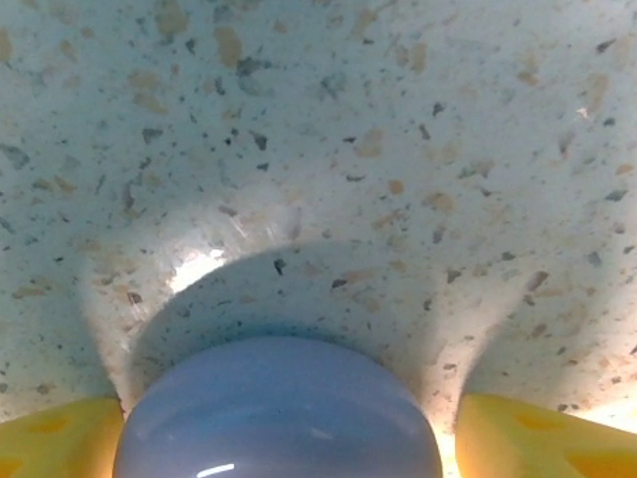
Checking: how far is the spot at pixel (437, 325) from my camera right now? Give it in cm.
In this image, the depth of the spot at pixel (437, 325) is roughly 9 cm.
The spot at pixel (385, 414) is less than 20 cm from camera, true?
Yes.
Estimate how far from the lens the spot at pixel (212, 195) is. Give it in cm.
The range from the camera to the spot at pixel (212, 195) is 7 cm.
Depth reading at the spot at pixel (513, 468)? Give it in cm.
From the viewpoint of this photo, the spot at pixel (513, 468) is 8 cm away.
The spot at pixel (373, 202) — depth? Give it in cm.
The distance from the camera to the spot at pixel (373, 202) comes out to 7 cm.
